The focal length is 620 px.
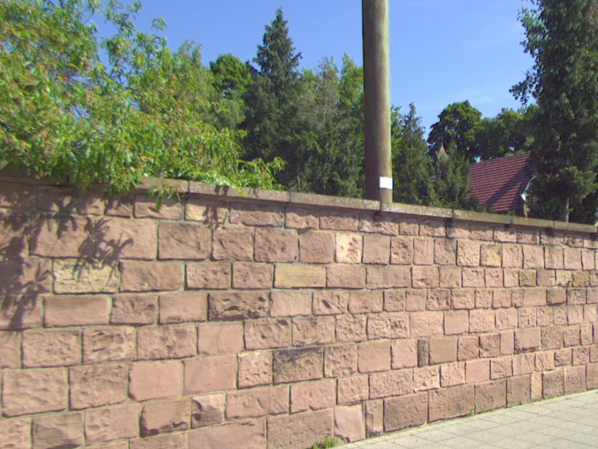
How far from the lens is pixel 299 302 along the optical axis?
15.8 feet

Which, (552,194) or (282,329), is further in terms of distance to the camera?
(552,194)

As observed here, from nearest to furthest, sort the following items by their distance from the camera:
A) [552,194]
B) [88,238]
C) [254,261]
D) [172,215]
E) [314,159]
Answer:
[88,238] → [172,215] → [254,261] → [552,194] → [314,159]

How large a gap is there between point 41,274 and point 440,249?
3396 mm

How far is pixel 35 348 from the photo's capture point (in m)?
3.80

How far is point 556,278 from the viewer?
21.9 feet

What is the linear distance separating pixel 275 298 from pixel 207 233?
70 centimetres

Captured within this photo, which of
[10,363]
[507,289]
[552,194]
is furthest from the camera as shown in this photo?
[552,194]

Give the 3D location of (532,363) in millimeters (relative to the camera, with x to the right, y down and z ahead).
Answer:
(2522, 1438, 6332)

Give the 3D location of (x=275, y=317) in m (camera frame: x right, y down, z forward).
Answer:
(-0.17, 0.68, 4.70)

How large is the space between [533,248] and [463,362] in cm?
161

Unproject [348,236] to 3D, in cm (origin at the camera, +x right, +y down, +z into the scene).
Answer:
(42, 10, 513)

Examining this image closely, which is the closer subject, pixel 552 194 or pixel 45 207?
pixel 45 207

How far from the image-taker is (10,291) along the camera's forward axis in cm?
376

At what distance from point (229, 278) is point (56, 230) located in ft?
3.81

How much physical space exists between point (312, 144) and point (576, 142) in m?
10.9

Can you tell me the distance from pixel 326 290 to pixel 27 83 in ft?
7.98

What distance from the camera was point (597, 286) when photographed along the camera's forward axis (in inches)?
280

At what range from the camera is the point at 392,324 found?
5.32 meters

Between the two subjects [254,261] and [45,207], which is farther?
[254,261]

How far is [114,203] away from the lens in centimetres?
415

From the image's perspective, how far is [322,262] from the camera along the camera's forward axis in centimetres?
497

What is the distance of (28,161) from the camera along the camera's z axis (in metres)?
3.71
